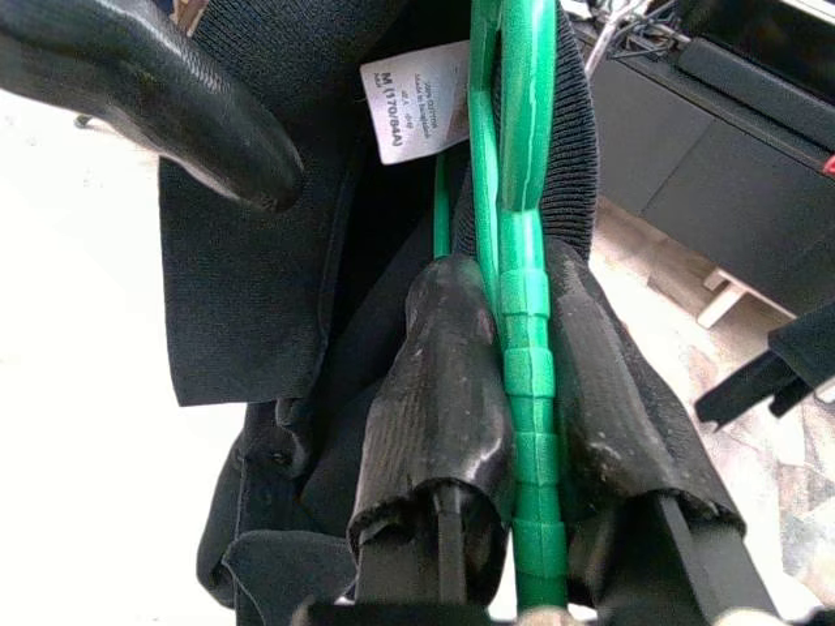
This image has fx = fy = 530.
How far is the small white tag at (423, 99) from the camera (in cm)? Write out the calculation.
Physical span ≈ 2.4 cm
Edge pixels: (412, 51), (436, 154)
Span in the image = √((436 − 412)² + (154 − 51)²) = 106 px
Depth = focal length × physical span / span in the image = 530 × 2.4 / 106 = 12.0 cm
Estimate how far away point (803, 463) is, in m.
1.181
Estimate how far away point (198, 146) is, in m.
0.096
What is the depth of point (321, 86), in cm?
12.1
